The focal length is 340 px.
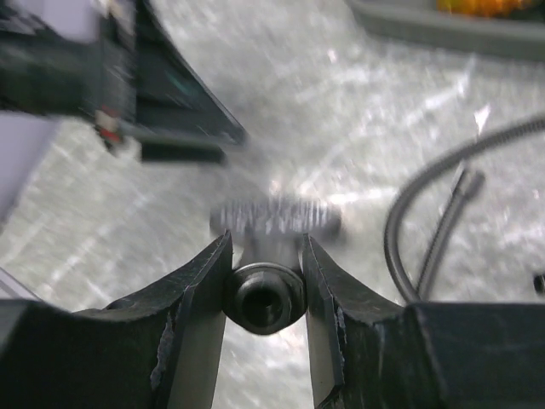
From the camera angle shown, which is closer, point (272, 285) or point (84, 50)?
point (272, 285)

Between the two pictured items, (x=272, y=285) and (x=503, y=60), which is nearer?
(x=272, y=285)

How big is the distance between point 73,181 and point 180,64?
331 millimetres

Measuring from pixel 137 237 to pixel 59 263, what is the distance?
4.75 inches

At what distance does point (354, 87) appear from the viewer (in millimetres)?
382

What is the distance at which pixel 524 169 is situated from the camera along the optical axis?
0.321 metres

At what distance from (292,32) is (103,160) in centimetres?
30.0

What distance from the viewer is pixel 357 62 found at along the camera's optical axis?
0.387 meters

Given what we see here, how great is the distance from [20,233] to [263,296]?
49.1 cm

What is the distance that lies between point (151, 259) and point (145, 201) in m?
0.073

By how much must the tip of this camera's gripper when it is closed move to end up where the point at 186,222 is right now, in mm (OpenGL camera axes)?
(-104, -5, -250)

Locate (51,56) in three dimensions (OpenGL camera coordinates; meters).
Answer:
(-0.148, 0.095, -0.215)

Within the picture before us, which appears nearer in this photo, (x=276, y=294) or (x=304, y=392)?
(x=276, y=294)

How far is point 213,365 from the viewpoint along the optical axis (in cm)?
10.9

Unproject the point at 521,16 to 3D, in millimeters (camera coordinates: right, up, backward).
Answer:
(239, 183, -327)

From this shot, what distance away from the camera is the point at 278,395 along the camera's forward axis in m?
0.335

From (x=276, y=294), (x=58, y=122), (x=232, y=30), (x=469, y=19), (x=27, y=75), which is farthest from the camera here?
(x=58, y=122)

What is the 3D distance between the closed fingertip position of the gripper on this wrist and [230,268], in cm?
2.1

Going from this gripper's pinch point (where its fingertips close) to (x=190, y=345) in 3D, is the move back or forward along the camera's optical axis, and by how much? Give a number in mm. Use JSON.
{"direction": "back", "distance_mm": 68}

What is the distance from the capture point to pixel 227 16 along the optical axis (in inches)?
17.60

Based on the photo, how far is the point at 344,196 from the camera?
359 millimetres

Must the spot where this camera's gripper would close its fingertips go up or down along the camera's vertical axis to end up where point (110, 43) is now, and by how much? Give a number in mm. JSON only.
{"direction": "up", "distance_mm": 121}

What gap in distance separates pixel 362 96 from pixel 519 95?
155 millimetres

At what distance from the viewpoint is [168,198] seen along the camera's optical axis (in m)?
0.412

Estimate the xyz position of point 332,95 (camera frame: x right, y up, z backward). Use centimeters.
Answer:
(6.2, 12.3, -38.6)

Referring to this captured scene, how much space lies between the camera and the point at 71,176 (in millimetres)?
457

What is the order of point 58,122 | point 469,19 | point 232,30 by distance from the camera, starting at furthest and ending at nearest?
point 58,122 > point 232,30 > point 469,19
